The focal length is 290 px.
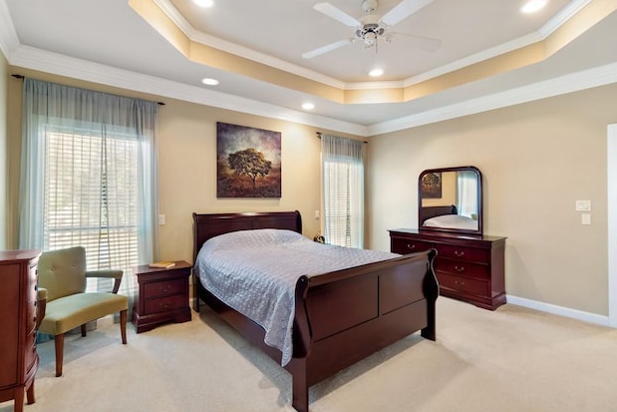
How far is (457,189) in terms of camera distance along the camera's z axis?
446 cm

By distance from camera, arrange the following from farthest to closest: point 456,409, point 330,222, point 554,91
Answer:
1. point 330,222
2. point 554,91
3. point 456,409

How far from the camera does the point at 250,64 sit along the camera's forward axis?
11.4 ft

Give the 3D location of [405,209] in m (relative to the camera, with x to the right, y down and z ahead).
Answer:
(1.72, 0.07, 5.24)

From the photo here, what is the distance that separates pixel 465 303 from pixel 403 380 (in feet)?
7.08

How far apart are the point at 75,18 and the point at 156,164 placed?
4.96 ft

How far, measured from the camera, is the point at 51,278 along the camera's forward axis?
8.95 ft

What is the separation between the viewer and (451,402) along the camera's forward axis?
6.60 ft

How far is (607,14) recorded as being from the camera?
2310 millimetres

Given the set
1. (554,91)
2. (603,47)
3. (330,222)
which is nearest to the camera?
(603,47)

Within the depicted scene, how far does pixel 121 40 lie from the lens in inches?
107

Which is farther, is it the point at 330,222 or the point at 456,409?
the point at 330,222

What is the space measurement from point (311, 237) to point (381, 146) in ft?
7.32

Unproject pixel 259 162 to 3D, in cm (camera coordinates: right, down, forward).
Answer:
(-72, -65, 437)

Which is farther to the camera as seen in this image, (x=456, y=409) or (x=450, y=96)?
(x=450, y=96)

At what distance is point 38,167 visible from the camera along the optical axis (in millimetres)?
2866

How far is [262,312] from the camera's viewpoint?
229 centimetres

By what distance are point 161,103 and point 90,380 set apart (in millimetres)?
2911

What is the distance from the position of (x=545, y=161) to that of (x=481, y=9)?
6.91ft

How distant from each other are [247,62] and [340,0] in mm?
1337

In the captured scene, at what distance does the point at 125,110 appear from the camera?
334 centimetres

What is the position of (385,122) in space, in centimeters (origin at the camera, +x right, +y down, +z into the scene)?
(142, -155, 545)

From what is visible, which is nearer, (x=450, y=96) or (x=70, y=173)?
(x=70, y=173)
